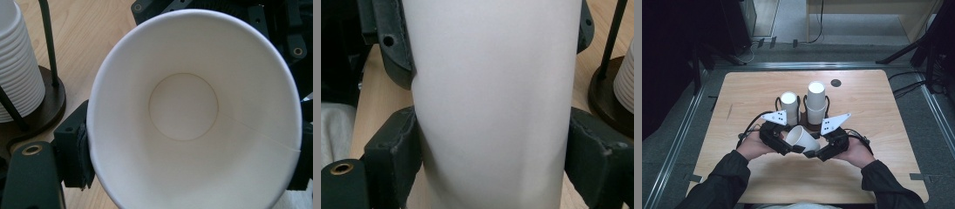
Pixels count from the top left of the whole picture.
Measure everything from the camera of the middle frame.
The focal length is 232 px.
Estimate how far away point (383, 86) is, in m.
0.306
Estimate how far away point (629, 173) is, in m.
0.067
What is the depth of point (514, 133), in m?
0.069
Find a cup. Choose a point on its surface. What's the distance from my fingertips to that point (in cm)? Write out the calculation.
Where the fingertips would meet: at (487, 123), depth ≈ 11.2 cm
Cup: at (491, 105), depth ≈ 6.6 cm
Ahead = object depth - fingertip depth = 6.6 - 11.2 = -4.6 cm
Right of the fingertips ≈ -0.2 cm
Down from the fingertips ≈ -0.8 cm
Total distance = sqrt(ahead^2 + right^2 + down^2) = sqrt((-4.6)^2 + (-0.2)^2 + (-0.8)^2) = 4.7 cm
